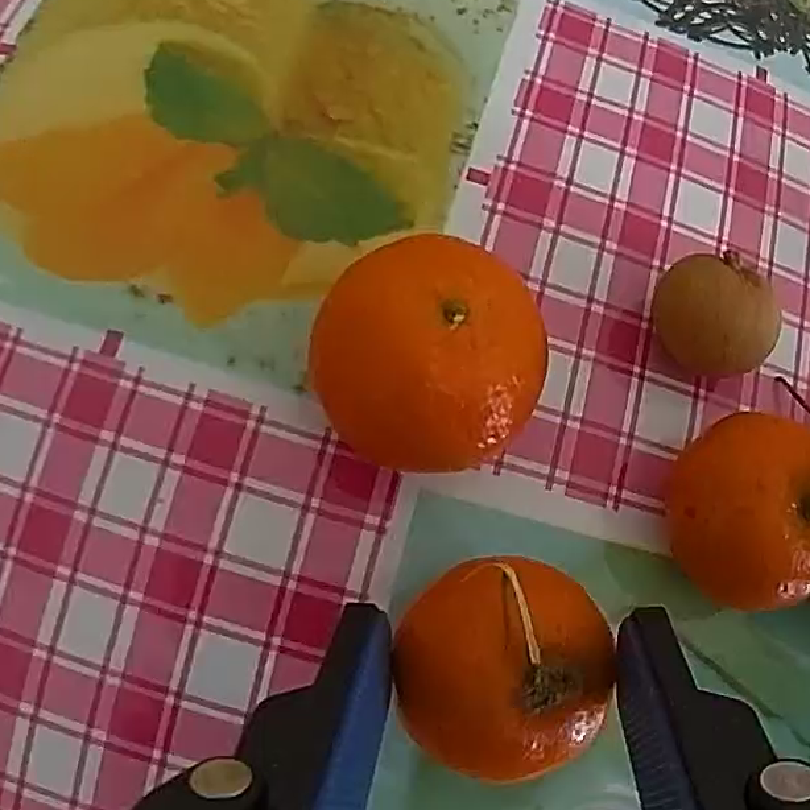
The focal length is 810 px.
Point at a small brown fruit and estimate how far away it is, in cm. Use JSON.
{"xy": [718, 314], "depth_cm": 15.3}
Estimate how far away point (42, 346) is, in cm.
14.0
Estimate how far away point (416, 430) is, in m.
0.128
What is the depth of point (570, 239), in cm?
17.3
